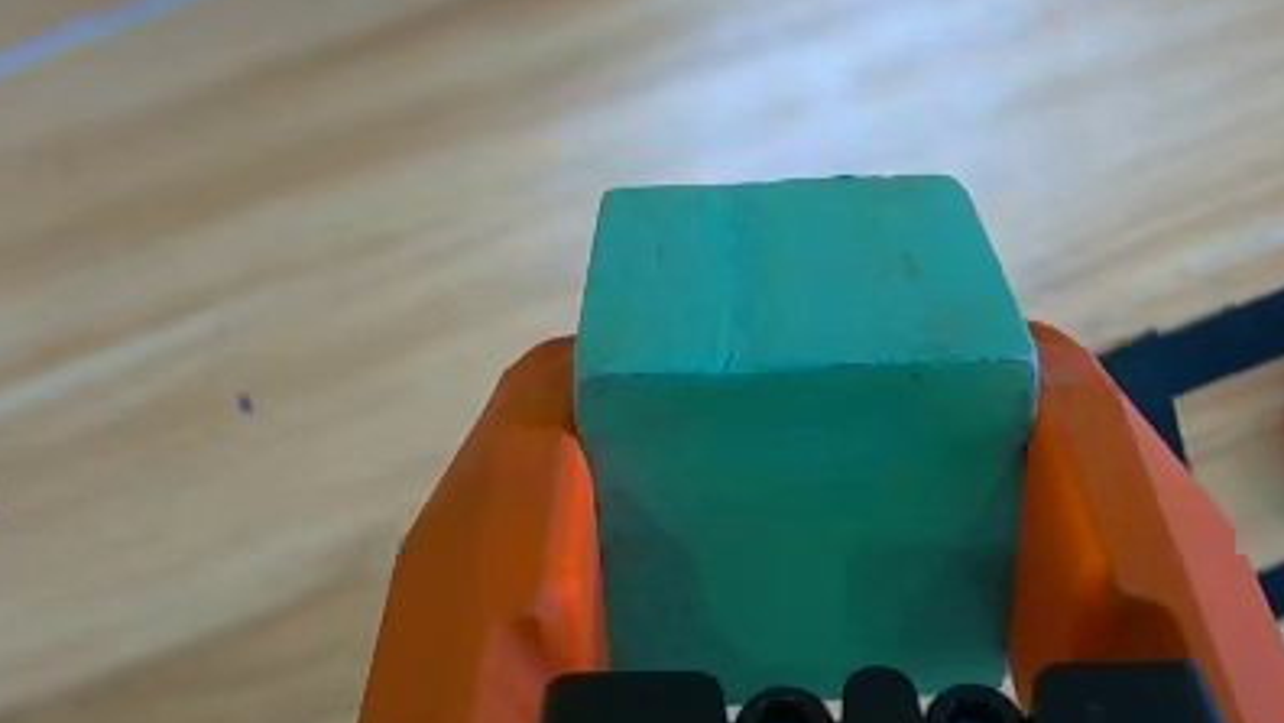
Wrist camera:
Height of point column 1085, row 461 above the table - 7.0 inches
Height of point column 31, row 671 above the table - 0.0 inches
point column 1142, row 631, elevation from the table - 7.7 inches
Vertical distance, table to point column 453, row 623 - 7.5 inches
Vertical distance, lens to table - 10.7 inches
